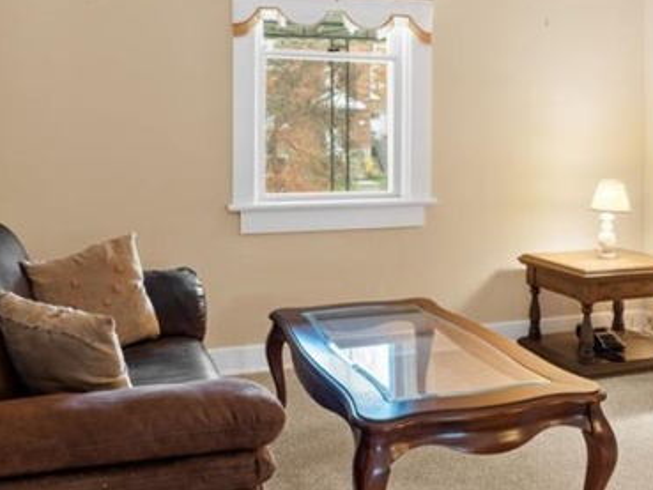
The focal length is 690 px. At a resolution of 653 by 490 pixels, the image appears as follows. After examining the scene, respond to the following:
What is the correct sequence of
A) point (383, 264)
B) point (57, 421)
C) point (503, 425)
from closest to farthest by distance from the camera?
point (57, 421) < point (503, 425) < point (383, 264)

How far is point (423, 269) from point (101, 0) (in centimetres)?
222

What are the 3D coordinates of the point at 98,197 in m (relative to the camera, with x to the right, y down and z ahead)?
(-1.12, -0.25, 3.39)

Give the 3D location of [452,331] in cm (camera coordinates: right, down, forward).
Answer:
(48, 32, 272)

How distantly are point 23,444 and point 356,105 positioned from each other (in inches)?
111

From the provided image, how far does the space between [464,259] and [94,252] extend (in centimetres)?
217

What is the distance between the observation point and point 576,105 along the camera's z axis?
4.08 meters

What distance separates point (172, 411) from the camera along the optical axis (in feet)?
4.64

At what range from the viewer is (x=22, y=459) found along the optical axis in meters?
1.34

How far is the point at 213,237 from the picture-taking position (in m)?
3.57

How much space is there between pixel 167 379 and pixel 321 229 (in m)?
1.65

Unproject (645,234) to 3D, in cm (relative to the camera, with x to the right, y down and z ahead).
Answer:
(198, -8, 431)

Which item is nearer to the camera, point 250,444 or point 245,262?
point 250,444

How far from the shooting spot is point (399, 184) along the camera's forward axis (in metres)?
3.88

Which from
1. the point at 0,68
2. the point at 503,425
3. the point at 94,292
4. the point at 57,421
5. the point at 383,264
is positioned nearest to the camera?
the point at 57,421

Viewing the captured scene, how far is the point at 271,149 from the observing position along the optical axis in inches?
145

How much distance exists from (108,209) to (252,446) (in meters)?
2.23

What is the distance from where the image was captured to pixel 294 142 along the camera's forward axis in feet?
12.2

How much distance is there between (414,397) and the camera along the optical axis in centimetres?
203

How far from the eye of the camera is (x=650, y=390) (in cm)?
343

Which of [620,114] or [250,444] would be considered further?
[620,114]

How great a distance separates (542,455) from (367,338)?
2.65 feet

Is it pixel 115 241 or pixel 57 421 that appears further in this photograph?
pixel 115 241
